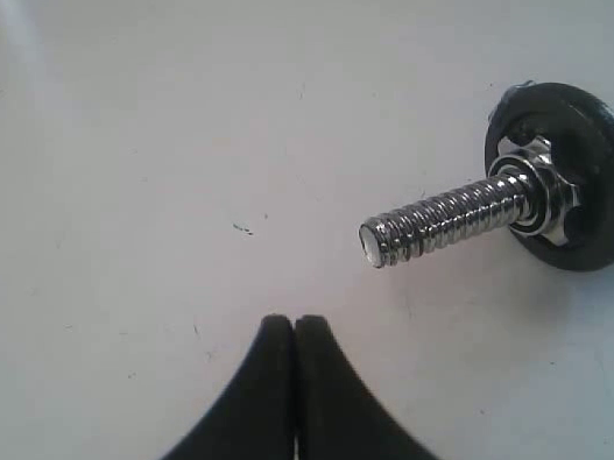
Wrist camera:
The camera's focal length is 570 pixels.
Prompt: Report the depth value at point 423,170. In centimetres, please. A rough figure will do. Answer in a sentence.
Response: From where the picture was taken, point 423,170 is about 36 cm away.

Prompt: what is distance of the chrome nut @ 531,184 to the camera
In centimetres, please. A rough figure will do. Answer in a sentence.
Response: The chrome nut @ 531,184 appears at a camera distance of 27 cm.

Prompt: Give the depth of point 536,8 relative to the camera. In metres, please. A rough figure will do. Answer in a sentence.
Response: Seen from the camera, point 536,8 lies at a depth of 0.51 m.

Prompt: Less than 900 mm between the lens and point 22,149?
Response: Yes

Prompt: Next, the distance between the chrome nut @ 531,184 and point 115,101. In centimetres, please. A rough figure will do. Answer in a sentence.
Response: Taking depth into account, the chrome nut @ 531,184 and point 115,101 are 30 cm apart.

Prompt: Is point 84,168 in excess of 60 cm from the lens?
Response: No

